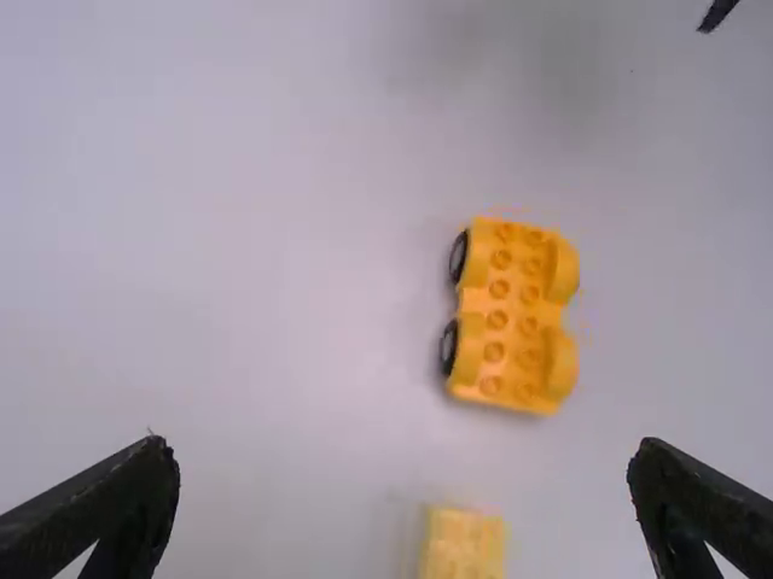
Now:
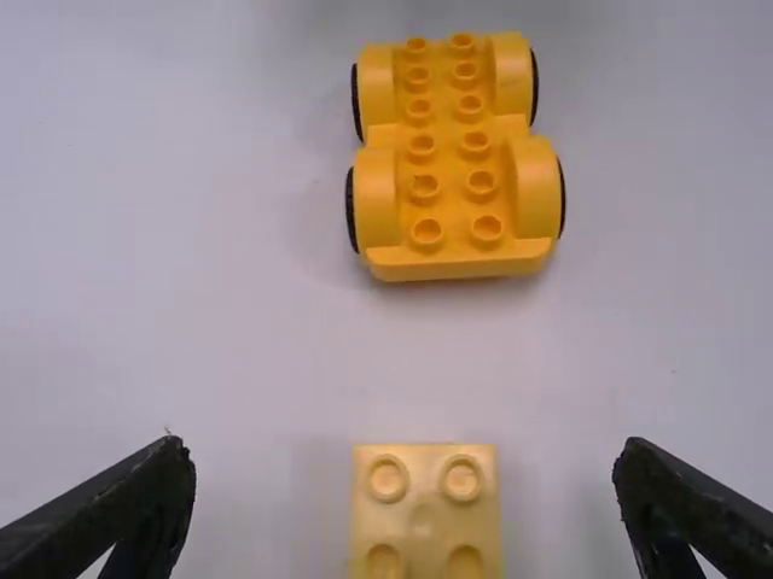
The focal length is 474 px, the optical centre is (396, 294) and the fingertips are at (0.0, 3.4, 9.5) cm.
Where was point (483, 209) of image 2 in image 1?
[527, 375]
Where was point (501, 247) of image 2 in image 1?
[531, 403]
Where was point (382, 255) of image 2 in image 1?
[462, 389]
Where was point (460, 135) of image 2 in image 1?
[523, 316]
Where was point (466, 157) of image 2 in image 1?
[524, 334]
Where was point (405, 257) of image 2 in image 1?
[474, 394]
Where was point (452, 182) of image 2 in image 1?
[512, 352]
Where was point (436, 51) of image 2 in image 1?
[519, 240]
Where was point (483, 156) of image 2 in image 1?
[534, 336]
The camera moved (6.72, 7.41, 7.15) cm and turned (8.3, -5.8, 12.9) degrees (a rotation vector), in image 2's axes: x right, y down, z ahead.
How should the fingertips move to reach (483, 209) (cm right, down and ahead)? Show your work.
Same point in image 1: (527, 375)
Lens distortion: small
With the camera's turn undone = (527, 375) rotated by (-8.3, 5.8, -12.9) degrees = (609, 412)
Disparity in y = 412 - 209 = 203 px
Pixels from centre = 412 - 294 = 118 px
Depth = (focal length · move down - pixels from centre · move ahead) / disparity = (474 · 7.41 - 118 · 7.15) / 203 = (3512.34 - 843.7) / 203 = 2668.64 / 203 = 13.1 cm
Right of the camera = (x - centre x) · depth / focal length = (483 - 396) · 13.1 / 474 = 2.4 cm
Down from the camera = (y - centre y) · depth / focal length = (209 - 294) · 13.1 / 474 = -2.3 cm
From the fingertips = (right, down, depth) - fingertips = (2.4, -2.3, 13.1) - (0.0, 3.4, 9.5) = (2.4, -5.7, 3.6) cm
Between the fingers? no
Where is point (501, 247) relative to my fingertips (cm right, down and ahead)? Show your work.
Same point in image 1: (531, 403)
Lens distortion: small
With the camera's turn undone = (531, 403) rotated by (-8.3, 5.8, -12.9) degrees = (622, 442)
Disparity in y = 442 - 247 = 195 px
Pixels from centre = 442 - 294 = 148 px
Depth = (focal length · move down - pixels from centre · move ahead) / disparity = (474 · 7.41 - 148 · 7.15) / 195 = (3512.34 - 1058.2) / 195 = 2454.14 / 195 = 12.6 cm
Right of the camera = (x - centre x) · depth / focal length = (501 - 396) · 12.6 / 474 = 2.8 cm
Down from the camera = (y - centre y) · depth / focal length = (247 - 294) · 12.6 / 474 = -1.2 cm
From the fingertips = (right, down, depth) - fingertips = (2.8, -1.2, 12.6) - (0.0, 3.4, 9.5) = (2.8, -4.6, 3.1) cm
Between the fingers? no
